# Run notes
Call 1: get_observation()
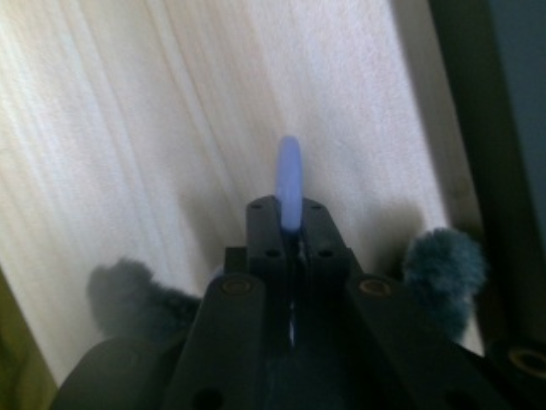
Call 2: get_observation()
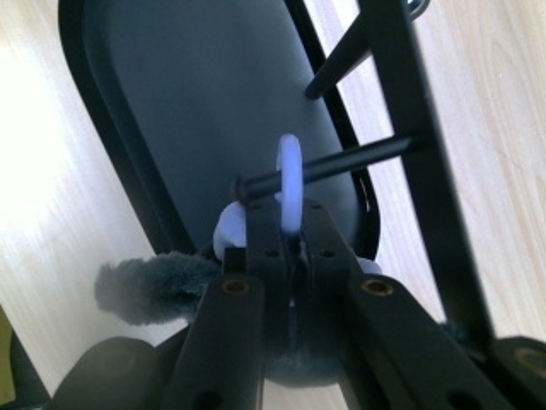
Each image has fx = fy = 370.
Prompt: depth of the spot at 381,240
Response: Around 285 mm

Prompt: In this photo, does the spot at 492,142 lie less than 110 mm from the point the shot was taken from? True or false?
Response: False

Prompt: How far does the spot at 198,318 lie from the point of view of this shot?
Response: Around 62 mm

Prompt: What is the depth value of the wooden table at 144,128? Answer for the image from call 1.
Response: Around 111 mm

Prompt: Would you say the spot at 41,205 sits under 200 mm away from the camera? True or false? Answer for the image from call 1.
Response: True

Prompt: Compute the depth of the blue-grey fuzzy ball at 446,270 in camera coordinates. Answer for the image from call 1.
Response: Around 82 mm

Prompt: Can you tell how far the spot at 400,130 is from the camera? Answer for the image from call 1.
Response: Around 108 mm

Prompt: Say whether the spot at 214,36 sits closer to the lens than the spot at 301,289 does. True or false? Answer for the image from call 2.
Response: False

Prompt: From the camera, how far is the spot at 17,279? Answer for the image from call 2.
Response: Around 289 mm

